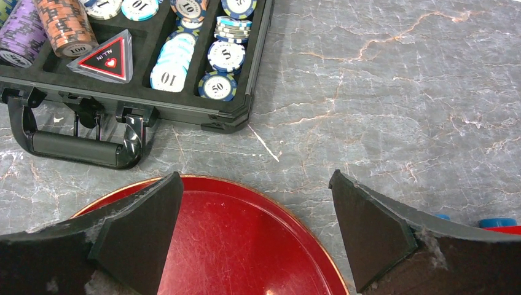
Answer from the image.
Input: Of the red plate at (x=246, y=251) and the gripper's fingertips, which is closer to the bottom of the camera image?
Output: the red plate at (x=246, y=251)
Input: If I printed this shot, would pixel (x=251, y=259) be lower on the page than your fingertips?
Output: yes
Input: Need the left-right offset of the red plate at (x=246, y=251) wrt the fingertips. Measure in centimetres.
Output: 1.0 cm left
